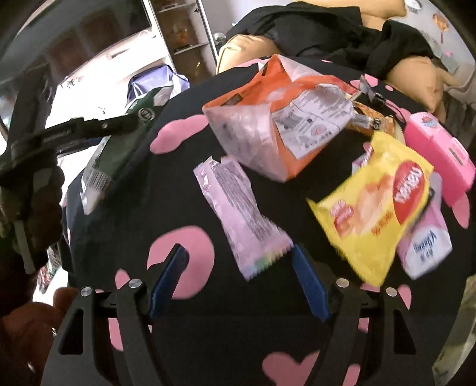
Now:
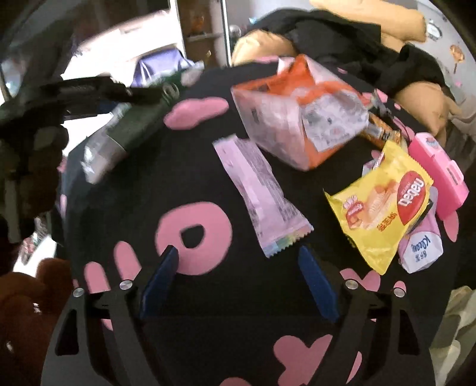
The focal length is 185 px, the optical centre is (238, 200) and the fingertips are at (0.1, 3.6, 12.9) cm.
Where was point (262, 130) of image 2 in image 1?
[236, 146]
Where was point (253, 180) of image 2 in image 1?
[226, 203]
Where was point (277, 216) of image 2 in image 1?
[254, 236]
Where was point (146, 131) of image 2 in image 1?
[128, 158]
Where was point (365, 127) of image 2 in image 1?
[351, 120]
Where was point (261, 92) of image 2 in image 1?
[232, 105]
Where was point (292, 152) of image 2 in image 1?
[268, 164]
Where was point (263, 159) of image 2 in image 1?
[239, 177]
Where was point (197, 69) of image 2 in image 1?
[168, 89]
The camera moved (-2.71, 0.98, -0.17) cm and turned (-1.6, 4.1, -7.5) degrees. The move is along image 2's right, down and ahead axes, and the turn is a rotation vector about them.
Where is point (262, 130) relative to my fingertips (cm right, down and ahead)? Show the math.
Same point in image 1: (236, 146)
Lens distortion: small
Without the rotation = (236, 146) rotated by (1.6, -4.1, 7.5) degrees = (230, 140)
Parallax in x = 230 − 262 = -32 px
Pixels from centre = 230 − 238 = -8 px
Depth = (focal length × move right − pixels from centre × move ahead) / parallax = (185 × (-2.71) − (-8) × (-0.17)) / (-32) = (-501.35 − 1.36) / (-32) = -502.71 / (-32) = 15.7 cm
Right of the camera ≈ 2.2 cm
Down from the camera ≈ -6.3 cm
Offset = (right, down, depth) − fingertips = (2.2, -6.3, 15.7) − (0.1, 3.6, 12.9) = (2.1, -9.9, 2.8) cm
If I closed now, would that point be between the fingertips? no
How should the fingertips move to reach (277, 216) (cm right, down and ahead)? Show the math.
Same point in image 1: (254, 236)
Lens distortion: small
Without the rotation = (254, 236) rotated by (1.6, -4.1, 7.5) degrees = (236, 231)
Parallax in x = 236 − 277 = -41 px
Pixels from centre = 236 − 238 = -2 px
Depth = (focal length × move right − pixels from centre × move ahead) / parallax = (185 × (-2.71) − (-2) × (-0.17)) / (-41) = (-501.35 − 0.34) / (-41) = -501.69 / (-41) = 12.2 cm
Right of the camera = (x − centre x) × depth / focal length = (277 − 238) × 12.2 / 185 = 2.6 cm
Down from the camera = (y − centre y) × depth / focal length = (216 − 200) × 12.2 / 185 = 1.1 cm
Offset = (right, down, depth) − fingertips = (2.6, 1.1, 12.2) − (0.1, 3.6, 12.9) = (2.5, -2.5, -0.7) cm
If I closed now, would that point be between the fingertips? no
